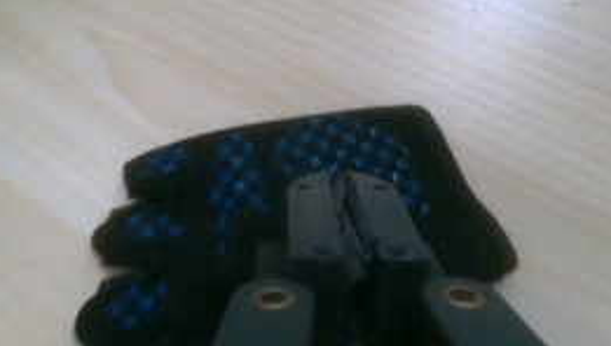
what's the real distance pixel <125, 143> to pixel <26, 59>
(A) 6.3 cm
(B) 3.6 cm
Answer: (A) 6.3 cm
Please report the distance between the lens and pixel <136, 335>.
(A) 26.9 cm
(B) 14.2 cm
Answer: (B) 14.2 cm
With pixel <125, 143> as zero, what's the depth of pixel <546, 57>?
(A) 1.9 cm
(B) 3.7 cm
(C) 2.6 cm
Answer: (B) 3.7 cm
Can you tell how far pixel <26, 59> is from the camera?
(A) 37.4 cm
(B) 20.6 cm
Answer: (B) 20.6 cm
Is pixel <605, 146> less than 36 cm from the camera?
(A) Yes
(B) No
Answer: (A) Yes
